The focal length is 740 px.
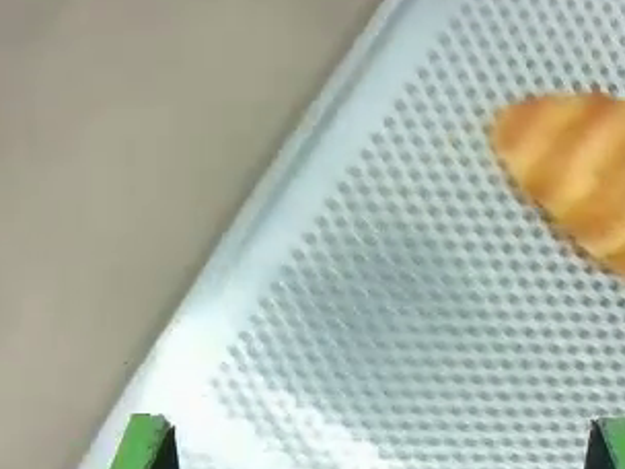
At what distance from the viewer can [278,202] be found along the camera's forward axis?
0.302 meters

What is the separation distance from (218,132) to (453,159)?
9.6cm

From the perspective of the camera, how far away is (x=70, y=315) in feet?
1.025

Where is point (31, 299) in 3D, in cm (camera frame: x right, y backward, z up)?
(-12.4, -31.3, -2.9)

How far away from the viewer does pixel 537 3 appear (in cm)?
29.0

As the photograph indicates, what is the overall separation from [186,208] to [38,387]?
0.107 m

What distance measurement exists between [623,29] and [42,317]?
28.0cm

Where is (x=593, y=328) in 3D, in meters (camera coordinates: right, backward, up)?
(0.118, -0.298, -0.040)

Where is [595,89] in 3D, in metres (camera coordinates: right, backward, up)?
(0.117, -0.292, 0.061)

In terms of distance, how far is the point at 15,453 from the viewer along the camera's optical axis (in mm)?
319

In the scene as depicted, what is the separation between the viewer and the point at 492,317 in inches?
11.84

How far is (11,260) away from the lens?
0.312 metres

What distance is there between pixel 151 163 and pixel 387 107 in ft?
0.329

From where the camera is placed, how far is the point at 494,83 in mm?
294

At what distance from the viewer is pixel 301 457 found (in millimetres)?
310

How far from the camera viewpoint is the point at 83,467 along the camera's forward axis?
1.034 feet

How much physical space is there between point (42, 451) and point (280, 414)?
114 mm

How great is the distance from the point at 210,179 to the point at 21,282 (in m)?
0.098
